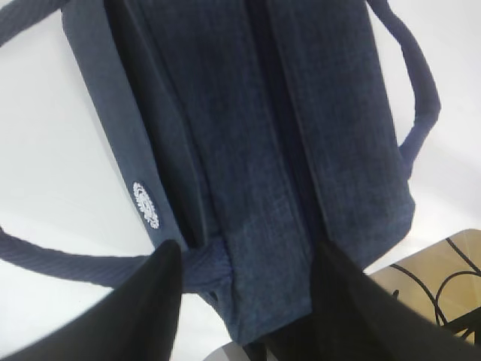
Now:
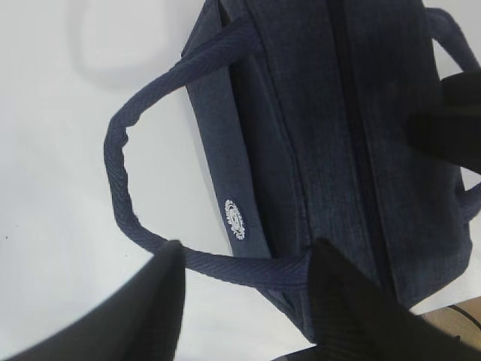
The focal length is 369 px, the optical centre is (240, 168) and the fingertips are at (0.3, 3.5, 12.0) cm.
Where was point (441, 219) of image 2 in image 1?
[386, 179]
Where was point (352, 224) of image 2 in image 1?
[275, 196]
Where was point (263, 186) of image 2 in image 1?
[167, 158]
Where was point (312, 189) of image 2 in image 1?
[214, 157]
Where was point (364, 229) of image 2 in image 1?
[292, 201]
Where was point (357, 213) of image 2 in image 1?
[281, 182]
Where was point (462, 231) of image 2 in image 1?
[407, 191]
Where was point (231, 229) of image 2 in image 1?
[145, 217]
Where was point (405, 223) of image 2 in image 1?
[344, 190]
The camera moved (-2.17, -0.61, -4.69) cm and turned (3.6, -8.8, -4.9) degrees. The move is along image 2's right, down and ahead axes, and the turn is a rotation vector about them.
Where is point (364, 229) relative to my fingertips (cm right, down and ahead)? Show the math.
Match in image 1: (292, 201)
Lens distortion: small
With the camera's turn undone = (292, 201) rotated by (-3.6, 8.8, 4.9) degrees = (348, 233)
Parallax in x = 348 - 364 = -16 px
Pixels from centre = 348 - 240 = 108 px
Depth = (focal length * move right - pixels from centre * move ahead) / parallax = (369 * (-2.17) - 108 * (-4.69)) / (-16) = (-800.73 - (-506.52)) / (-16) = -294.21 / (-16) = 18.4 cm
Right of the camera = (x - centre x) * depth / focal length = (364 - 240) * 18.4 / 369 = 6.2 cm
Down from the camera = (y - centre y) * depth / focal length = (229 - 168) * 18.4 / 369 = 3.0 cm
From the fingertips = (right, down, depth) - fingertips = (6.2, 3.0, 18.4) - (0.3, 3.5, 12.0) = (5.9, -0.5, 6.4) cm
Is that point where the fingertips would close? no
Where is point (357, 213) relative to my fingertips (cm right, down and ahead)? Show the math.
Match in image 1: (281, 182)
Lens distortion: small
With the camera's turn undone = (281, 182) rotated by (-3.6, 8.8, 4.9) degrees = (338, 212)
Parallax in x = 338 - 357 = -19 px
Pixels from centre = 338 - 240 = 98 px
Depth = (focal length * move right - pixels from centre * move ahead) / parallax = (369 * (-2.17) - 98 * (-4.69)) / (-19) = (-800.73 - (-459.62)) / (-19) = -341.11 / (-19) = 18.0 cm
Right of the camera = (x - centre x) * depth / focal length = (357 - 240) * 18.0 / 369 = 5.7 cm
Down from the camera = (y - centre y) * depth / focal length = (213 - 168) * 18.0 / 369 = 2.2 cm
From the fingertips = (right, down, depth) - fingertips = (5.7, 2.2, 18.0) - (0.3, 3.5, 12.0) = (5.4, -1.3, 6.0) cm
Is that point where the fingertips would close? no
